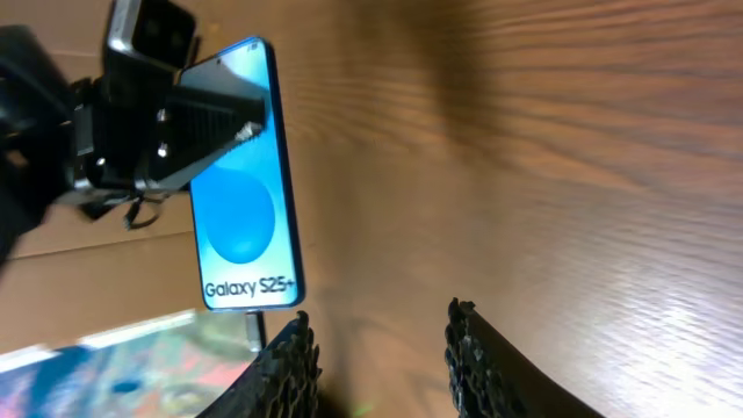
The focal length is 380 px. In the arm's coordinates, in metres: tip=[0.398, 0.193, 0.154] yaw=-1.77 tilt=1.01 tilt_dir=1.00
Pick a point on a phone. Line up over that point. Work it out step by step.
Phone: at (240, 189)
Spot straight below the gripper: (643, 257)
Error right in the image ≈ -0.155 m
Error up in the image ≈ 0.030 m
Image right, in the arm's axes = (cos(yaw), sin(yaw)) = (cos(-1.77), sin(-1.77)) = (-0.198, -0.980)
Image up, in the arm's axes = (-sin(yaw), cos(yaw)) = (0.980, -0.198)
Move = error right × image right + error up × image up = -0.155 × (-0.198, -0.980) + 0.030 × (0.980, -0.198) = (0.060, 0.146) m
Goal = tip + move = (0.398, 0.193) + (0.060, 0.146) = (0.458, 0.339) m
Distance to move = √(0.060² + 0.146²) = 0.158 m
Already lined up (within 0.02 m)? 0.158 ≥ 0.02, so no
